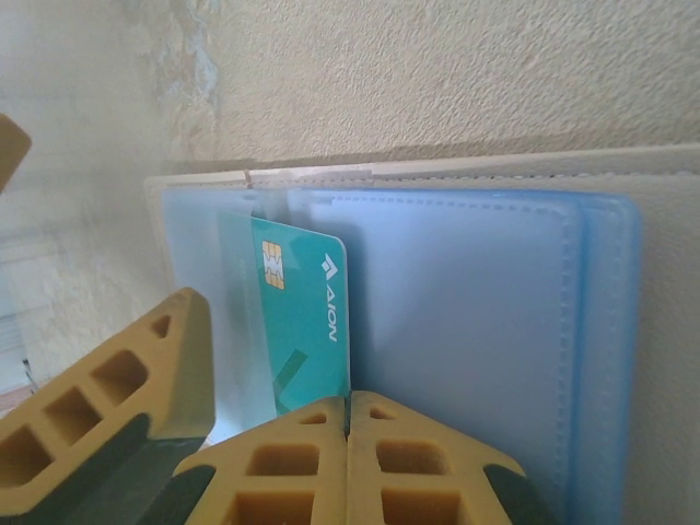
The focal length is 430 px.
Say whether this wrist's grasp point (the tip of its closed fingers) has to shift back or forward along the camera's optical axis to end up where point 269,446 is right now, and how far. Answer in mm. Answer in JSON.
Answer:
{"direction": "back", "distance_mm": 23}

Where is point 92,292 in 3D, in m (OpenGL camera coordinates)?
(-0.156, -0.020, -0.262)

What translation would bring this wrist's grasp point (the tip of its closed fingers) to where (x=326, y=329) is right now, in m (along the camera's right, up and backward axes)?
(-0.005, 0.019, -0.001)

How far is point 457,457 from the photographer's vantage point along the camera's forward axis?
0.066m

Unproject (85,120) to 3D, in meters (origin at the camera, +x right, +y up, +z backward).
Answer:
(-0.122, 0.065, -0.199)

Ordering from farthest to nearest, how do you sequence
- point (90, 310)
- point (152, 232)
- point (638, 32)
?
point (90, 310)
point (152, 232)
point (638, 32)

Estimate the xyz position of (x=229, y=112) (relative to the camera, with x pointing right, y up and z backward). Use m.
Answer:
(-0.033, 0.041, -0.119)

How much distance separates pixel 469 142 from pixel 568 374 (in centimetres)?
4.0

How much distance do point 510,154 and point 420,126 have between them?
0.059 feet

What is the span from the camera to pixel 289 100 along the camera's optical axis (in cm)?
10.1

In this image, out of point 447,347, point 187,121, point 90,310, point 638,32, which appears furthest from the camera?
point 90,310

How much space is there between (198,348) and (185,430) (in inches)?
0.80

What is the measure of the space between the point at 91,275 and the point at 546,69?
0.268 metres

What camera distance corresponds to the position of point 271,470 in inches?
2.87

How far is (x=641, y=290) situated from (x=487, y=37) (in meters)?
0.044

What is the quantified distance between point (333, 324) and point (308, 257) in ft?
0.050

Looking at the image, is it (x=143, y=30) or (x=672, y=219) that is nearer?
(x=672, y=219)

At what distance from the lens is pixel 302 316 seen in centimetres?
10.1

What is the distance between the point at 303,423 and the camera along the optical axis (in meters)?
0.077

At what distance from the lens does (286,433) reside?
0.073 m

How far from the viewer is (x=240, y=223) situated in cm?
11.5

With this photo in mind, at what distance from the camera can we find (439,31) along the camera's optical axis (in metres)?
0.072

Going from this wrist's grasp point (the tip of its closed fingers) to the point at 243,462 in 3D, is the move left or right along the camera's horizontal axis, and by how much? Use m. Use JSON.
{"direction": "left", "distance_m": 0.016}

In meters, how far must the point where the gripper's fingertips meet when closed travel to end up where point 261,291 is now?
0.039

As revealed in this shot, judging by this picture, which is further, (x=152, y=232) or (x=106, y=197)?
(x=106, y=197)

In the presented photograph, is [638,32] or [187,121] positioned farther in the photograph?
[187,121]

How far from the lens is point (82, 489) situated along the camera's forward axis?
0.086 meters
